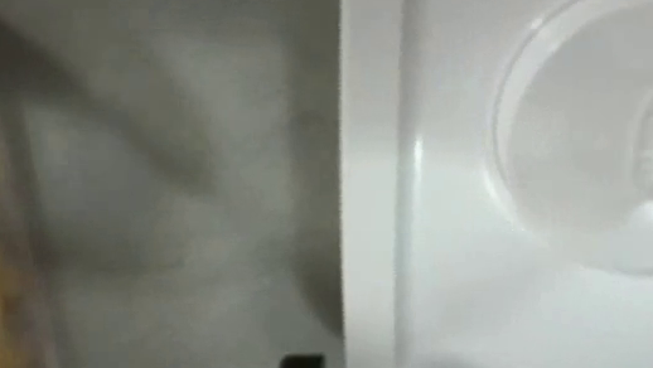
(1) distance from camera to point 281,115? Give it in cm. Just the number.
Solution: 21
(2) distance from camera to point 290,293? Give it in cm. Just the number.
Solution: 22
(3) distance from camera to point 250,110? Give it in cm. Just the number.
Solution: 21
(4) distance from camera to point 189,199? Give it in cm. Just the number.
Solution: 22
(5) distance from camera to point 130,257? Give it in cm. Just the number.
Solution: 22
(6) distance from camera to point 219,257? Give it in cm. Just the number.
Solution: 22
